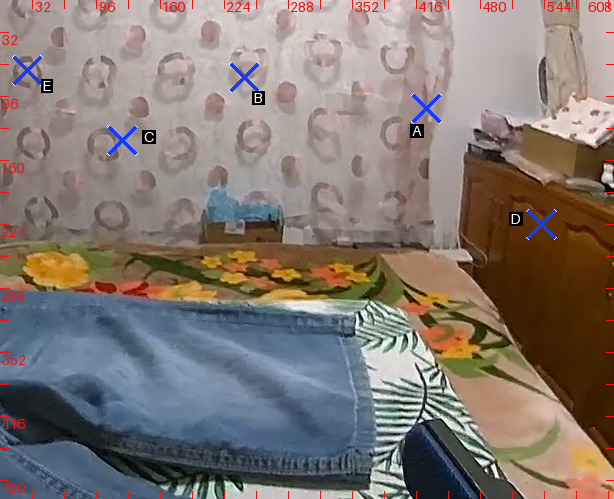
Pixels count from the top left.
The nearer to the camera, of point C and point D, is point D.
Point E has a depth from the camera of 2.0 m.
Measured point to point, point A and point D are 0.7 m apart.
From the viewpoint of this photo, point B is 2.1 m away.
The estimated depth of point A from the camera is 2.2 m.
